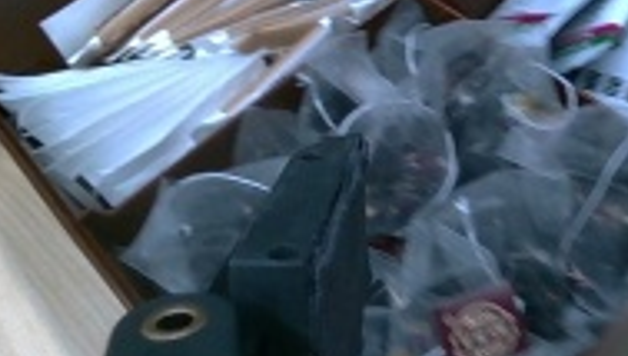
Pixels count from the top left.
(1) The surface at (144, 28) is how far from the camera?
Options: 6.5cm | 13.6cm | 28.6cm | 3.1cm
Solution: 28.6cm
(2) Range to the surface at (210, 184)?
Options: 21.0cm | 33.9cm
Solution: 21.0cm
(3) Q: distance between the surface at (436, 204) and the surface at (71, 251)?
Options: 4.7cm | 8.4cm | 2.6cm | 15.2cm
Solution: 15.2cm
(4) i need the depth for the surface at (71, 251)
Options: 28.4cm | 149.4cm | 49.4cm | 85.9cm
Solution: 28.4cm
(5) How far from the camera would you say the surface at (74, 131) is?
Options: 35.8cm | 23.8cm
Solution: 23.8cm
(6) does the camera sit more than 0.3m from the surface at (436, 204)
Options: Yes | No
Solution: No
